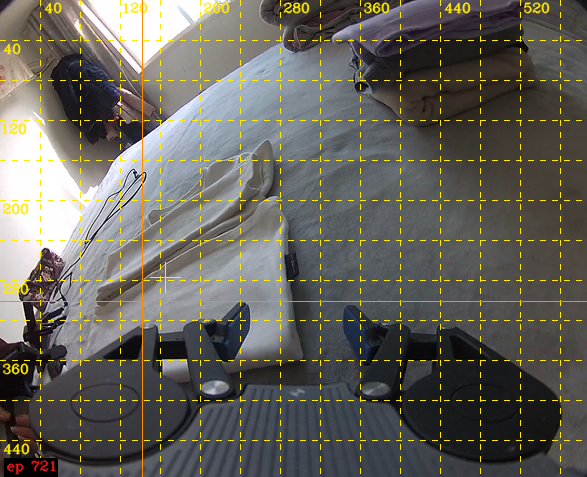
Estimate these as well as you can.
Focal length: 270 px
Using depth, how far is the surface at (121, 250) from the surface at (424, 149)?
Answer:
46.6 centimetres.
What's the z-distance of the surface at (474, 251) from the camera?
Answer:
14.4 centimetres.
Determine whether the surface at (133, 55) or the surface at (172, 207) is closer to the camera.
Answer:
The surface at (172, 207).
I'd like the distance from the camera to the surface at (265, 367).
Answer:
16.2 centimetres.
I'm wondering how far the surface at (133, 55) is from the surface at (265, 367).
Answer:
292.0 centimetres.
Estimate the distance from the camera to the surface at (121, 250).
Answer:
40.1 centimetres.
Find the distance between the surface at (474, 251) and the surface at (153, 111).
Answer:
272.7 centimetres.
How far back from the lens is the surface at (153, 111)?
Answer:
209.5 centimetres.
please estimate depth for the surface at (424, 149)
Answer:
21.7 centimetres.
